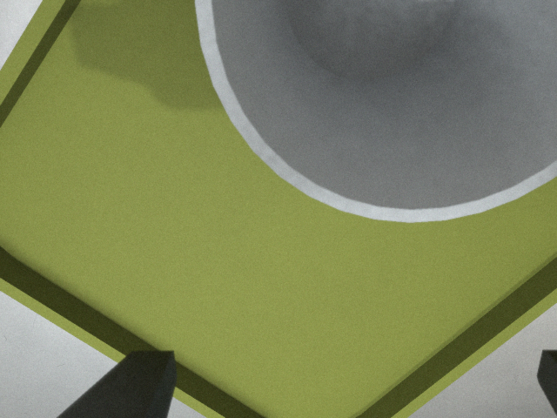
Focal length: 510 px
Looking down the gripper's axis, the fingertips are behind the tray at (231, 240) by 11 cm.
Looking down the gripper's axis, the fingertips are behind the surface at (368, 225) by 11 cm.
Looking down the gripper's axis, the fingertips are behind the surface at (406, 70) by 11 cm.
